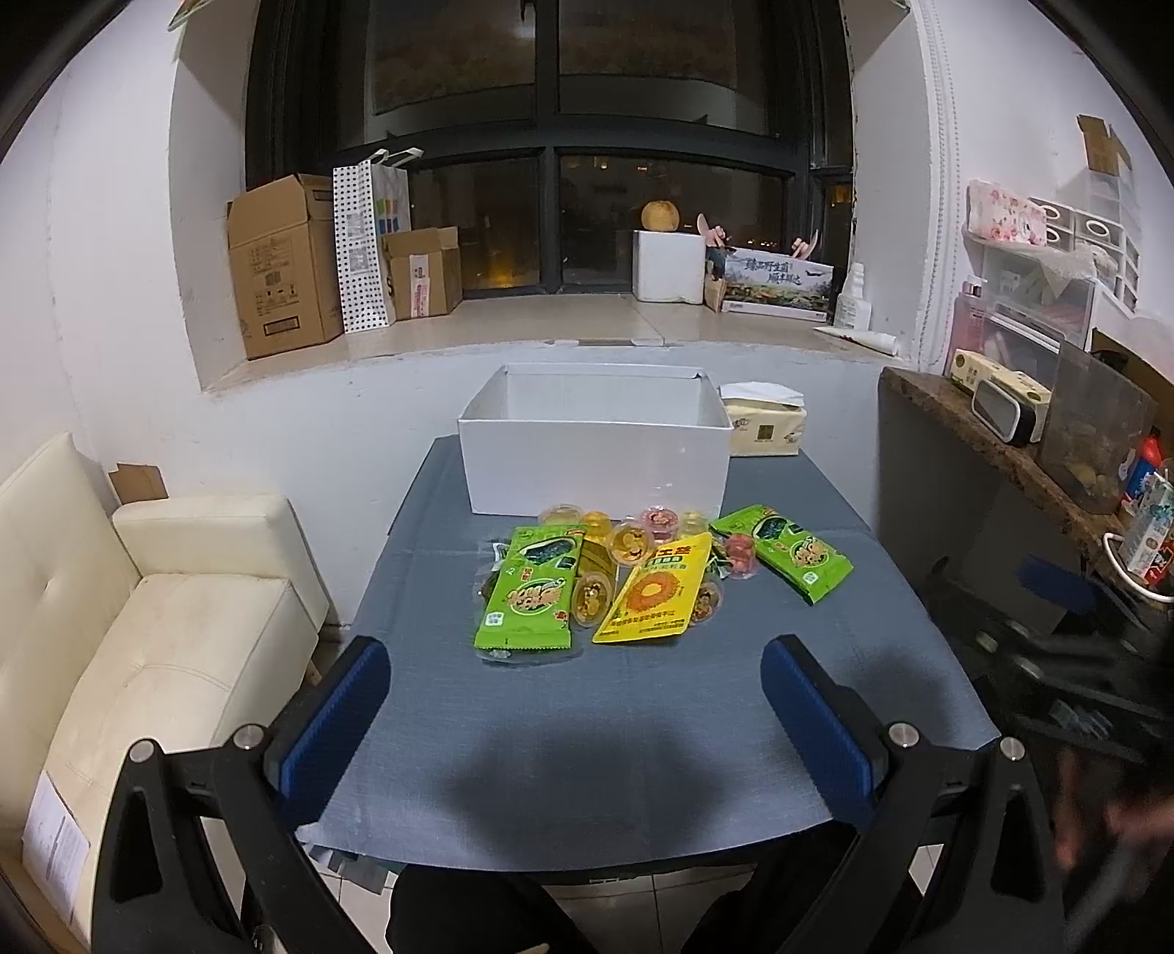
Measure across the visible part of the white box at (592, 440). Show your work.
True span ~ 28.1 cm
Edges: (460, 437), (729, 445)
Span in pixels = sqrt((729 - 460)**2 + (445 - 437)**2) = 269 px
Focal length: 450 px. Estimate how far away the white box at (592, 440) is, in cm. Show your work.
Distance from the camera = focal length * true span / span in pixels = 450 * 28.1 / 269 = 47.0 cm
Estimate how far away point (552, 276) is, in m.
1.107
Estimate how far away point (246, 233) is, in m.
0.631
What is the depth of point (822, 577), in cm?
39.7
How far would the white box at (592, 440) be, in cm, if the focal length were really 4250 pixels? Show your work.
Distance from the camera = focal length * true span / span in pixels = 4250 * 28.1 / 269 = 444.0 cm
